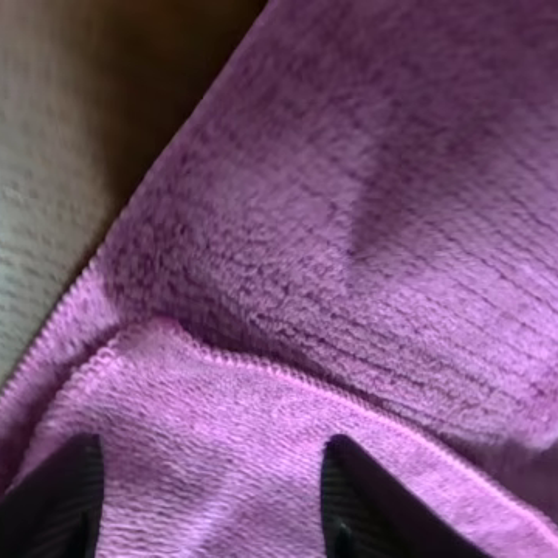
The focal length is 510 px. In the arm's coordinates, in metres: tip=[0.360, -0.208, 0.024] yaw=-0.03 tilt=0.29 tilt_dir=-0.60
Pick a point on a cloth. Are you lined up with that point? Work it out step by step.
Cloth: at (405, 225)
Spot straight below the gripper: (174, 361)
Error right in the picture ≈ 0.054 m
Error up in the picture ≈ 0.027 m
Picture right, in the arm's axes = (cos(yaw), sin(yaw)) = (cos(-0.03), sin(-0.03)) = (1.000, -0.030)
Picture up, in the arm's axes = (-sin(yaw), cos(yaw)) = (0.030, 1.000)
Move = error right × picture right + error up × picture up = 0.054 × (1.000, -0.030) + 0.027 × (0.030, 1.000) = (0.055, 0.025) m
Target = tip + move = (0.360, -0.208) + (0.055, 0.025) = (0.415, -0.183) m
Distance to move = √(0.055² + 0.025²) = 0.060 m
Lined up (within 0.02 m)? 0.060 ≥ 0.02, so no
